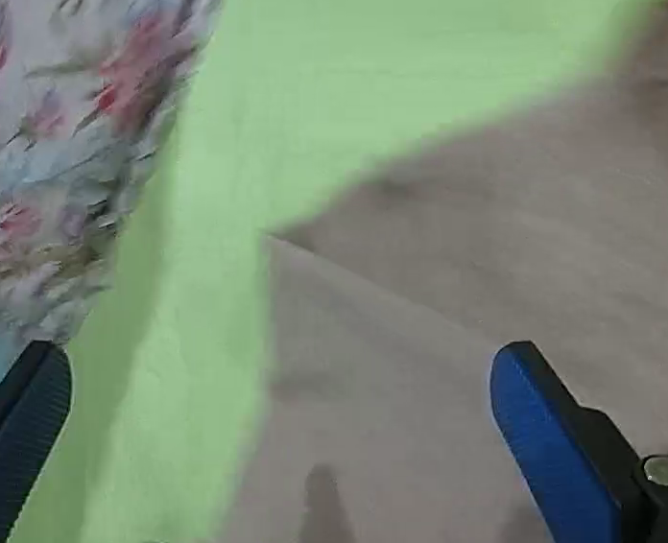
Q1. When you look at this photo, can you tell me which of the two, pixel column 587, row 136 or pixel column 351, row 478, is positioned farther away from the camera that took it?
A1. Pixel column 351, row 478

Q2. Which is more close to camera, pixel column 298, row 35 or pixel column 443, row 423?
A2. Pixel column 443, row 423

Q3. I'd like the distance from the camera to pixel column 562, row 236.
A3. 17.4 cm

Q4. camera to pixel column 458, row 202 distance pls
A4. 20.5 cm

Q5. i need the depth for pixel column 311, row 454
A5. 23.2 cm

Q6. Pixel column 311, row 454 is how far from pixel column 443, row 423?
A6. 6.3 cm

